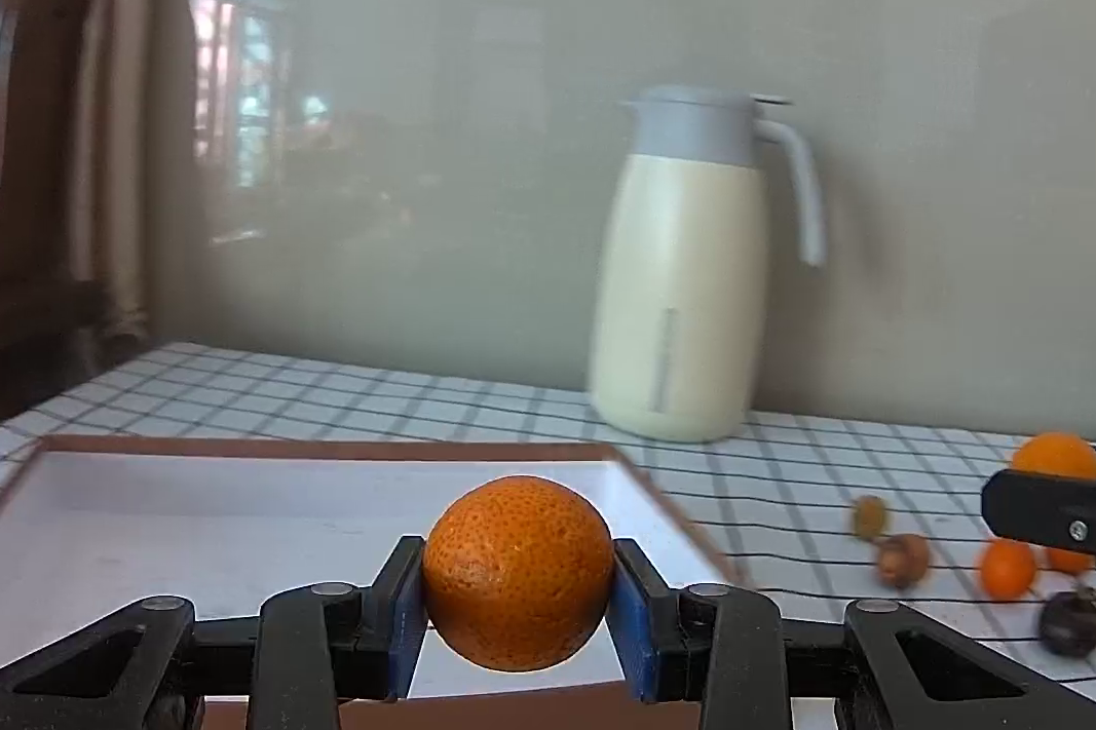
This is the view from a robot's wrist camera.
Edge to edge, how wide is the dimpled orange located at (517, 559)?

around 3.3 centimeters

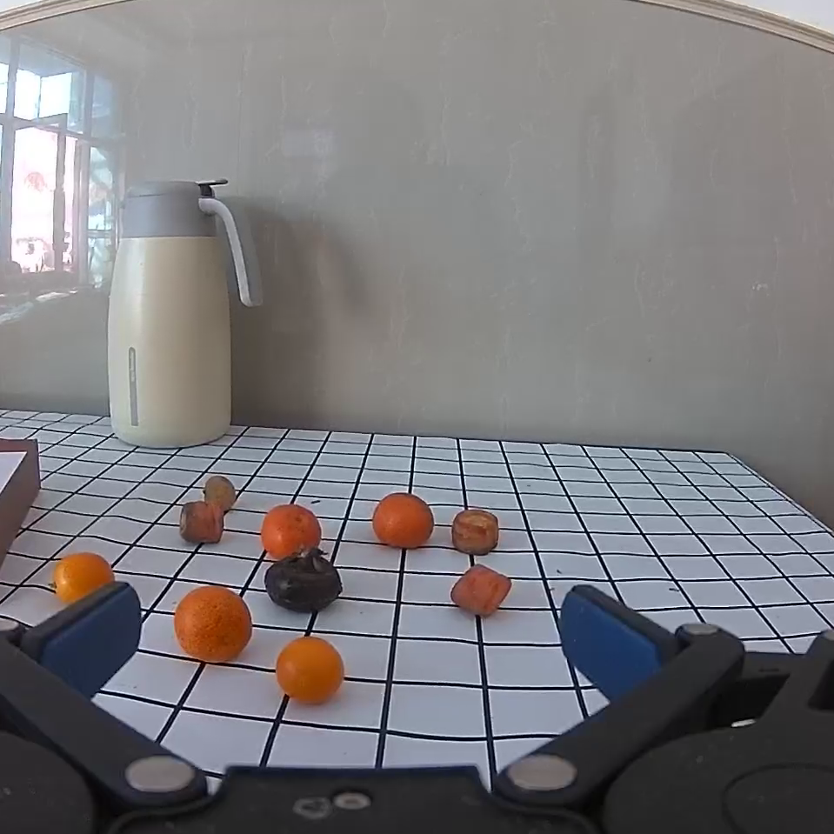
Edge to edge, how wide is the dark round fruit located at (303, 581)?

around 4.2 centimeters

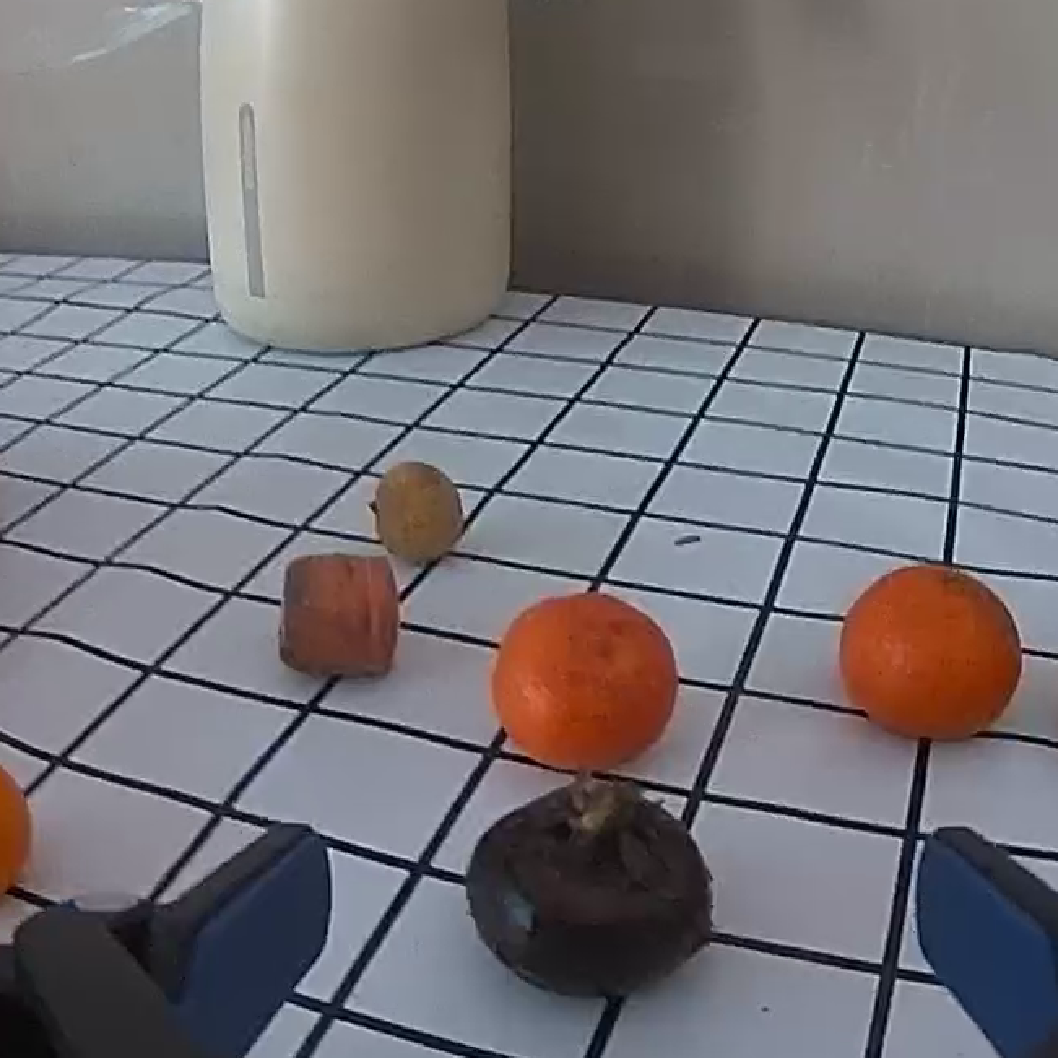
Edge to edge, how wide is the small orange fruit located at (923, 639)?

around 4.3 centimeters

